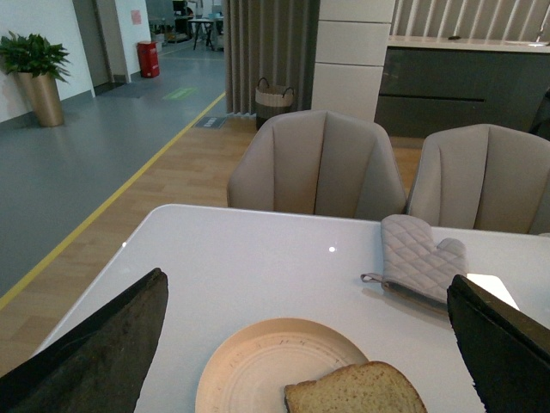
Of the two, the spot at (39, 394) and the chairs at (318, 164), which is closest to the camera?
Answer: spot at (39, 394)
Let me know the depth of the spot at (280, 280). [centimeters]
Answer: 60.9
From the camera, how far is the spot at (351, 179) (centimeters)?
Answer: 88.7
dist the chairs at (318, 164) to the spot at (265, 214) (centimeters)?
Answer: 19.9
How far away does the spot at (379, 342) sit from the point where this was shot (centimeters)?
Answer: 49.1
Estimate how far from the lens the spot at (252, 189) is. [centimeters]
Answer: 88.7
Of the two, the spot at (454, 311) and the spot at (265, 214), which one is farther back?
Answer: spot at (265, 214)
